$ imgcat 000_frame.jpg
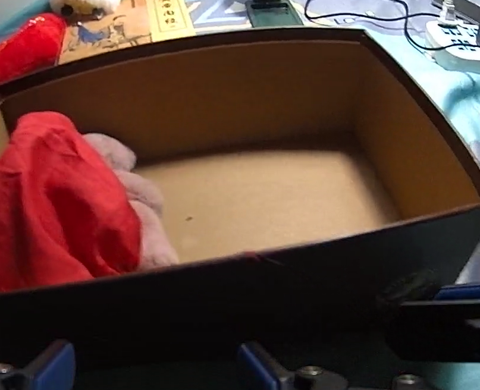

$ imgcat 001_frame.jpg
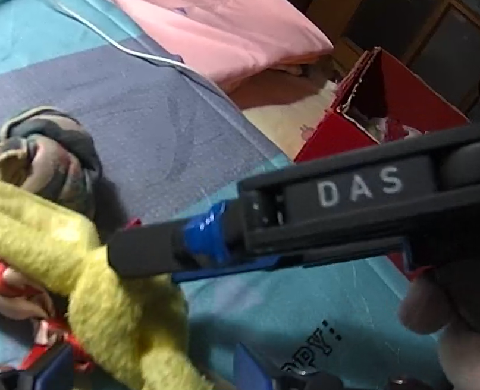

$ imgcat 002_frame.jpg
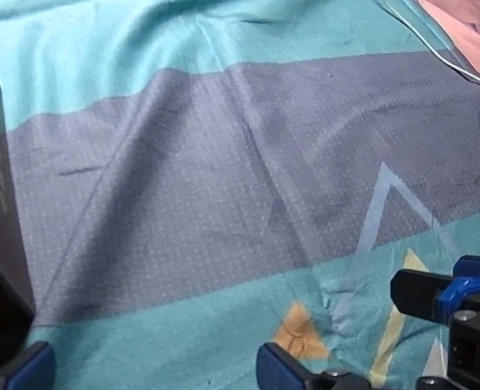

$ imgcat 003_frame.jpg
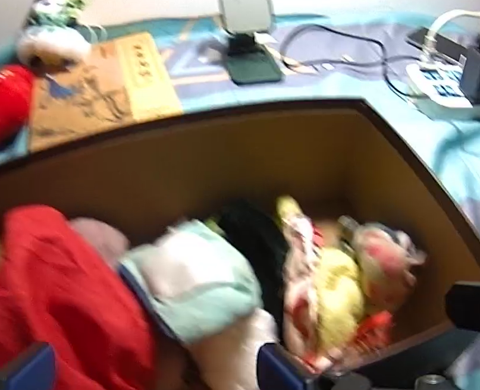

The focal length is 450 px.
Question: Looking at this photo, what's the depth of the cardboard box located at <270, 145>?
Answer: Roughly 37cm

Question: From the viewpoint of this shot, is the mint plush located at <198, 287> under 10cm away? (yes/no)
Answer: No

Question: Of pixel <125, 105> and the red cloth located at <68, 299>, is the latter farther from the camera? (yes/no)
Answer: No

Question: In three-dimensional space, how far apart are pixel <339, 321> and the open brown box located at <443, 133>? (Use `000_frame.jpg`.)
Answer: Roughly 14cm

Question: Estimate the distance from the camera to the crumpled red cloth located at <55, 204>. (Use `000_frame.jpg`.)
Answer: Roughly 25cm

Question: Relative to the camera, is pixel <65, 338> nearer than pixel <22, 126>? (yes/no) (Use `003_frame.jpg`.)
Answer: Yes

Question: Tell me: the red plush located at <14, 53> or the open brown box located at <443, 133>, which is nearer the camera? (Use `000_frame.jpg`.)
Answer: The open brown box

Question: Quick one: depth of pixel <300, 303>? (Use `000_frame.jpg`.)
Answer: Roughly 24cm

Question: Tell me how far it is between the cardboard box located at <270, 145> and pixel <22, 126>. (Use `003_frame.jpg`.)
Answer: Roughly 32cm

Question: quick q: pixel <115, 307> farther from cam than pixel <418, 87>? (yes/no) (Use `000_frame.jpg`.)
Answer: No

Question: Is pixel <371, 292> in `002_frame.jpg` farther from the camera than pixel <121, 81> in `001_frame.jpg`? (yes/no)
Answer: No

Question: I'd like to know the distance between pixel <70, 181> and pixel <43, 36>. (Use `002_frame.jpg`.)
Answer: Roughly 16cm

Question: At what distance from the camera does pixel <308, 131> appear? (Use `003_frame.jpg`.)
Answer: Roughly 37cm

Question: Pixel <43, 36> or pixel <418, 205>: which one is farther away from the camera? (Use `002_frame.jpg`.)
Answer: Pixel <43, 36>

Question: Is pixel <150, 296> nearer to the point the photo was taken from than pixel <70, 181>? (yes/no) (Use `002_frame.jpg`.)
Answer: Yes

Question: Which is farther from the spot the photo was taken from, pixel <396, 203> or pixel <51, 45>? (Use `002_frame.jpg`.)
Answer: Pixel <51, 45>

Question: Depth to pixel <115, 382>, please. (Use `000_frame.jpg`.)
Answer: Roughly 26cm

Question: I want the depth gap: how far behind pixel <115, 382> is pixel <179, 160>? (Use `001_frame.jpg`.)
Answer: Roughly 11cm

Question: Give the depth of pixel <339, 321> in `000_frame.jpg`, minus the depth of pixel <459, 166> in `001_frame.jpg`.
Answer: 17cm

